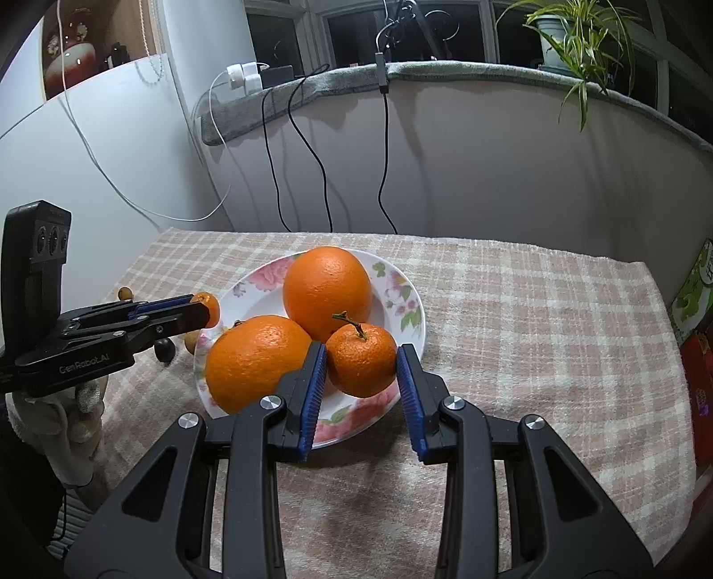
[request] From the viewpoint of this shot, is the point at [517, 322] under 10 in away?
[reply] Yes
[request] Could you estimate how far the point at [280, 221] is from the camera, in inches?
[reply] 23.7
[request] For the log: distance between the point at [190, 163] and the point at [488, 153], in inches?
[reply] 24.3
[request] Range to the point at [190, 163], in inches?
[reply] 20.0
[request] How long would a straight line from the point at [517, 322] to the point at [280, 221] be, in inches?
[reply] 21.2
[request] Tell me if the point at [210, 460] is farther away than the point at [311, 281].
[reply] No
